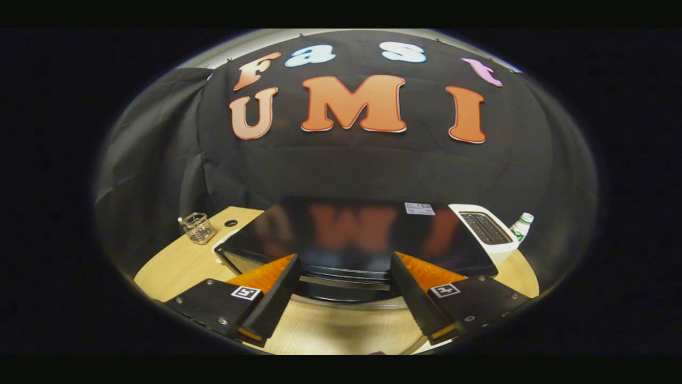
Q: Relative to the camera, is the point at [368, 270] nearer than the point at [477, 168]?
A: Yes.
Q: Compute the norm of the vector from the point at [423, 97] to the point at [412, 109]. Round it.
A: About 8 cm.
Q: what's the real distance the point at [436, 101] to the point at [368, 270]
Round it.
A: It comes to 68 cm.
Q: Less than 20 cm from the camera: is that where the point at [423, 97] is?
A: No.
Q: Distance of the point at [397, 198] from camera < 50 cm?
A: No.
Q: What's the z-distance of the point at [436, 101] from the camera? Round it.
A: About 49 cm from the camera.
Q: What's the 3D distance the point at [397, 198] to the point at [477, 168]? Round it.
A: Straight line: 37 cm.
